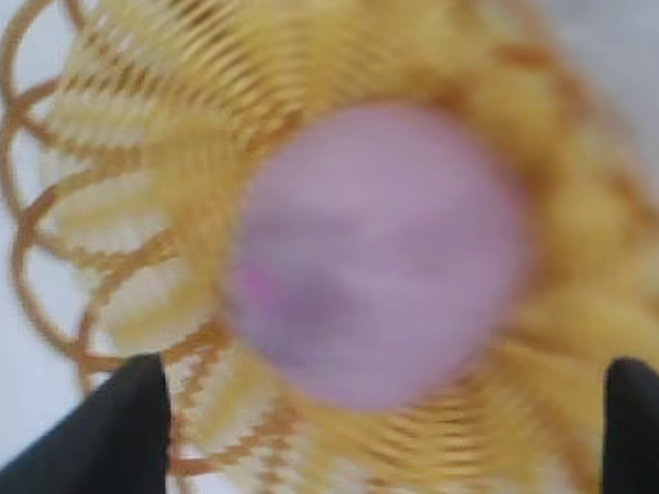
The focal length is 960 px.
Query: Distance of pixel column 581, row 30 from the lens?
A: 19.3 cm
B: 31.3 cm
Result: A
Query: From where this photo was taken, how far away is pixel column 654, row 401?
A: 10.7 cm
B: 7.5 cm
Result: A
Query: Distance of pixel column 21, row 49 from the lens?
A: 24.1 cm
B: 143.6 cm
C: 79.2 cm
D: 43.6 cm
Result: A
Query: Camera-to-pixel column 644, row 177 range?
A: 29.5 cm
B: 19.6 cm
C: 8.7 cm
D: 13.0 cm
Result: B
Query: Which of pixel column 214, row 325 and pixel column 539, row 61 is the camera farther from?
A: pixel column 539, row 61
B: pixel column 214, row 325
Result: B
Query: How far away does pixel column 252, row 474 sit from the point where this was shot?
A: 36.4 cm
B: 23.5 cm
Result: B
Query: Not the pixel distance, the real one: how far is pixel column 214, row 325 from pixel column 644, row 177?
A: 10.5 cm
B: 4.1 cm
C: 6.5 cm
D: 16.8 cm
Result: A
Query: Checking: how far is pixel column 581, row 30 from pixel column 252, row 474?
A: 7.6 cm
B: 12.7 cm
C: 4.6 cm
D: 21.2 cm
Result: B
